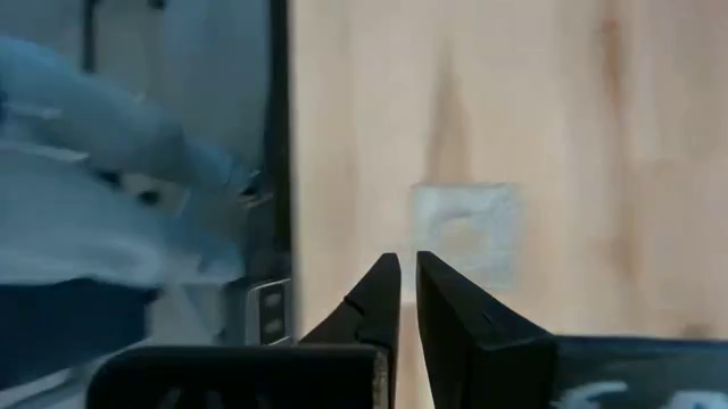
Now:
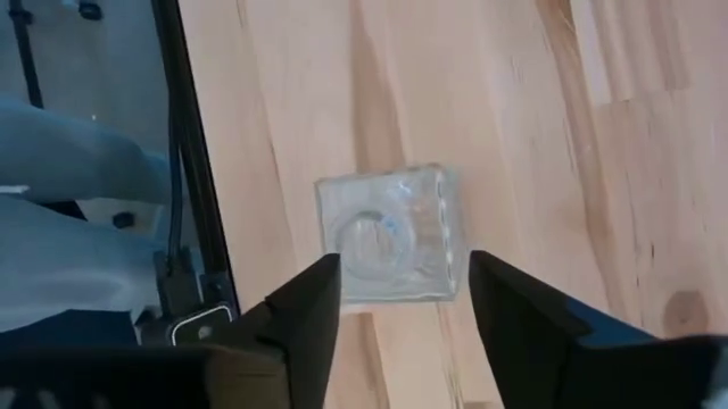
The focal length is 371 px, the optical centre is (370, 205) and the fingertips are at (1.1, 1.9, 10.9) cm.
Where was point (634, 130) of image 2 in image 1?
[668, 185]
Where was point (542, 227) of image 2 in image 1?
[581, 252]
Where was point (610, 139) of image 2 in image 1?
[647, 189]
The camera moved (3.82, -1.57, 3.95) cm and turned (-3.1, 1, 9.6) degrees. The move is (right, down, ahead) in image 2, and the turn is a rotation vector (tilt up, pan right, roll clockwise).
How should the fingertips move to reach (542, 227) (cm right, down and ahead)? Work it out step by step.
Match in image 1: (581, 252)
Lens distortion: small
Corrected for the turn = (581, 252) rotated by (3.1, -1, -9.6) degrees = (575, 197)
Shift in x = 575 - 542 = 33 px
Pixels from centre = 575 - 370 = 205 px
Depth = (focal length * move right - pixels from centre * move ahead) / shift = (371 * 3.82 - 205 * 3.95) / 33 = (1417.22 - 809.75) / 33 = 607.47 / 33 = 18.4 cm
Right of the camera = (x - centre x) * depth / focal length = (542 - 370) * 18.4 / 371 = 8.5 cm
Down from the camera = (y - centre y) * depth / focal length = (227 - 205) * 18.4 / 371 = 1.1 cm
Offset = (right, down, depth) - fingertips = (8.5, 1.1, 18.4) - (1.1, 1.9, 10.9) = (7.4, -0.8, 7.5) cm
Between the fingers? no
